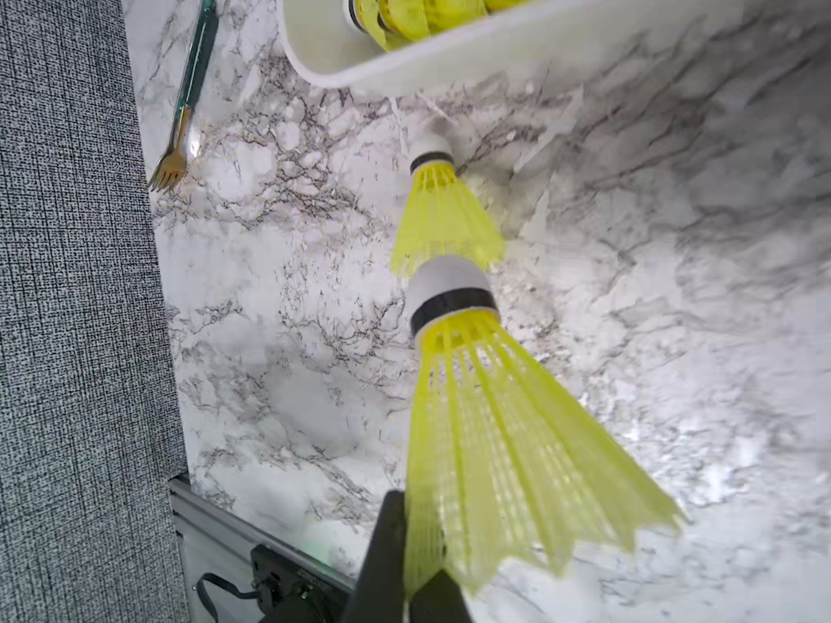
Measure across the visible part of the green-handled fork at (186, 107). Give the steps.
Actual size: about 19.1 cm
Endpoints: (163, 189), (216, 6)
Apparent size = sqrt((216 - 163)^2 + (189 - 6)^2) = 191 px
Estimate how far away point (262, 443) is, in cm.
40.0
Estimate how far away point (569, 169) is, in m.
0.200
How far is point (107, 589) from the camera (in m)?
0.501
